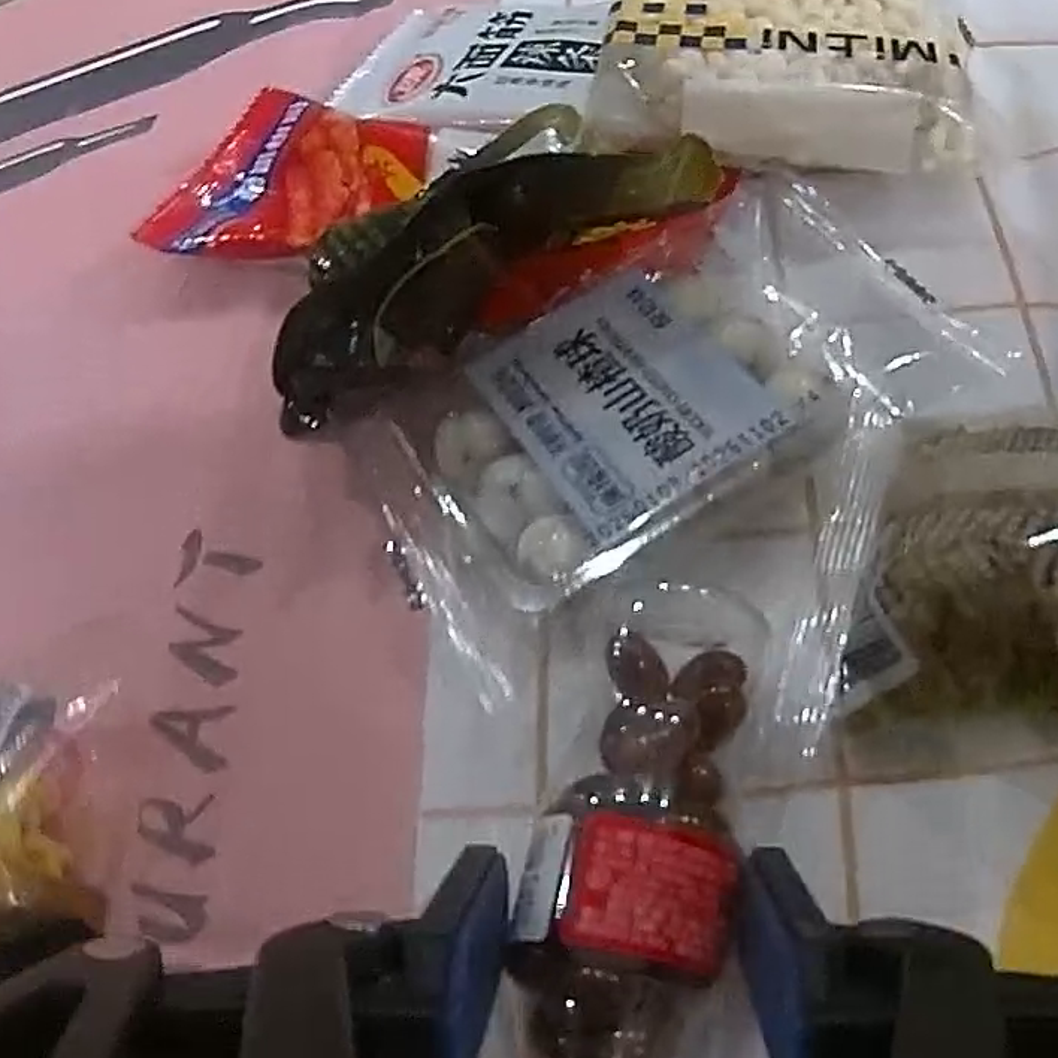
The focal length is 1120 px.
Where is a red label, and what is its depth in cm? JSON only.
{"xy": [647, 888], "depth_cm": 12.9}
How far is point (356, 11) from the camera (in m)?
0.321
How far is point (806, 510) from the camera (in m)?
0.200
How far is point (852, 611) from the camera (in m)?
0.189
